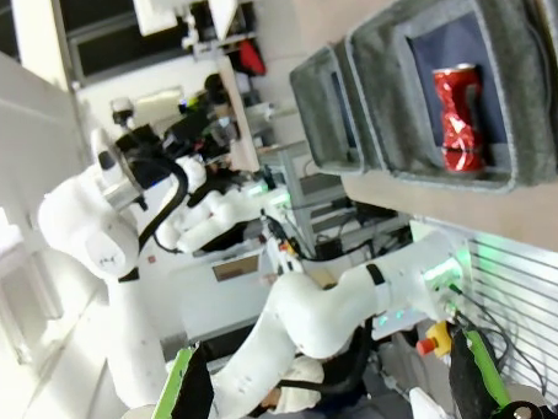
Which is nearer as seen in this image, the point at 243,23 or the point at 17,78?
the point at 17,78

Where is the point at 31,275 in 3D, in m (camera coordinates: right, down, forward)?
(-1.815, 0.457, 2.916)

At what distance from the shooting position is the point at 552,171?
37.3 centimetres

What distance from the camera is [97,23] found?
553.2 centimetres

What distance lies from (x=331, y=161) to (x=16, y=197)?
3.036m

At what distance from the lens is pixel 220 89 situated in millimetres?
2532

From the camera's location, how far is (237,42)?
5438 millimetres

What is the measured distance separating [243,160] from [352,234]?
2.530 ft

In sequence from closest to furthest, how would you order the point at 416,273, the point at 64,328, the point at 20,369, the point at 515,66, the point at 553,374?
the point at 515,66
the point at 553,374
the point at 416,273
the point at 20,369
the point at 64,328

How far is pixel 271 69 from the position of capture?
4.988 metres

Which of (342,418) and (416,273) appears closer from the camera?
(416,273)

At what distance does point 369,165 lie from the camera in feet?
2.273

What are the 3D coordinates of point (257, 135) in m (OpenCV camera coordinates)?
(-0.128, -0.428, 2.591)

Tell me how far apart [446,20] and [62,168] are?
464.8 cm

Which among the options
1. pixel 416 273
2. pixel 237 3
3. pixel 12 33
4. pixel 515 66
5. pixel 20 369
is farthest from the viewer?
pixel 12 33

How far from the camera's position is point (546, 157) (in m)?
0.364

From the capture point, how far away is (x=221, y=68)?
2265 mm

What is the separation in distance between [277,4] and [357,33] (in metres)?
3.774

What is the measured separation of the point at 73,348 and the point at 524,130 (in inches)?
139.70

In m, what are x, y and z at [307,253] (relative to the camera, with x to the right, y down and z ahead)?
(0.158, 0.243, 2.465)

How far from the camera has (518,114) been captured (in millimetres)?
349

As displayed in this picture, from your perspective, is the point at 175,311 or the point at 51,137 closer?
the point at 51,137

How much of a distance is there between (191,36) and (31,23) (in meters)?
2.305
